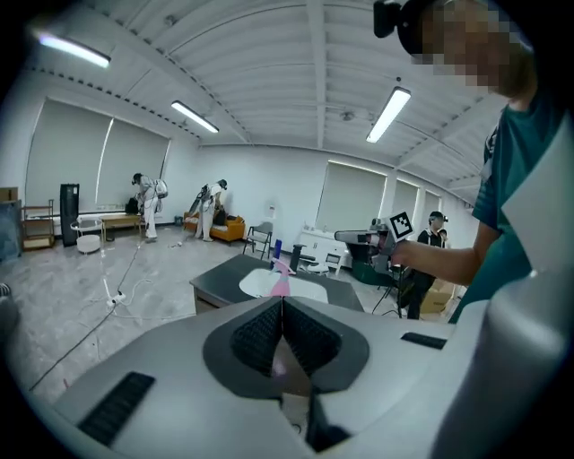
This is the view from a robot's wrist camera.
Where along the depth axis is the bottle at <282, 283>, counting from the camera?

0.45 meters

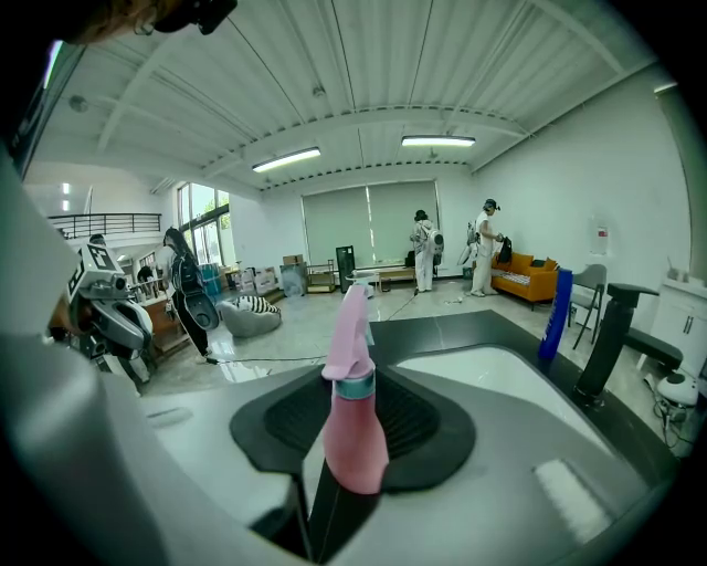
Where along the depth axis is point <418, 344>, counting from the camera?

0.38 meters

